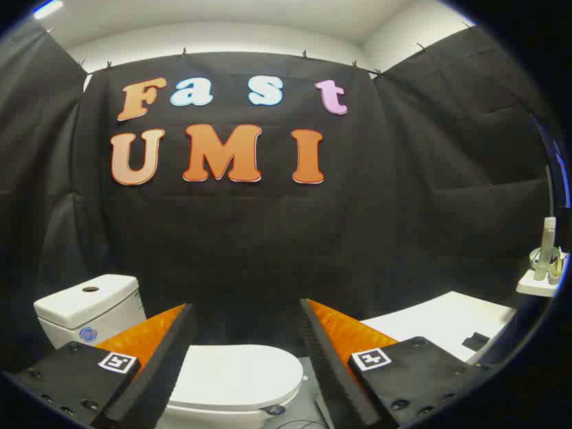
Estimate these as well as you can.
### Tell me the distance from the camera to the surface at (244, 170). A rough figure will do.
The depth is 42 inches.

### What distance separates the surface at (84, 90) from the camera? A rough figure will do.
The surface at (84, 90) sits about 32 inches away.

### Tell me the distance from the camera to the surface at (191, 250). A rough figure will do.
I'd estimate 39 inches.

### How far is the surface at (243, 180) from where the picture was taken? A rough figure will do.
Looks like 42 inches.

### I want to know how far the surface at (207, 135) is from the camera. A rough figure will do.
40 inches, roughly.

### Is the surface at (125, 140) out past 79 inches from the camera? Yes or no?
no

